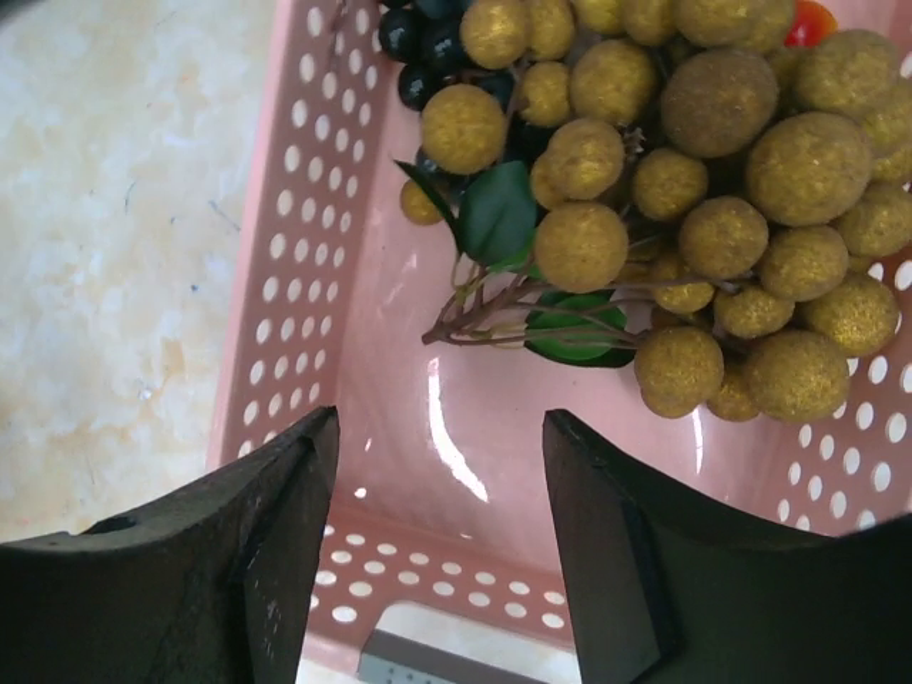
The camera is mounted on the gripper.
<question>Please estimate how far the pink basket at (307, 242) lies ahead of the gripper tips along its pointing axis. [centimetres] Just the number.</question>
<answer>8.2</answer>
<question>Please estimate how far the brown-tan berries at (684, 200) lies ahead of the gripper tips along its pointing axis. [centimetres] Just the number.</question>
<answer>5.1</answer>
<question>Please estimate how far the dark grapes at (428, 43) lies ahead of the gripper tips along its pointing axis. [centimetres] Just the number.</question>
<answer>13.0</answer>
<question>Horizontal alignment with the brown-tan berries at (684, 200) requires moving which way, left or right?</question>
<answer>right</answer>
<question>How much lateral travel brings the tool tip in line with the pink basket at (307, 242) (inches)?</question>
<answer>2.0 to the left</answer>
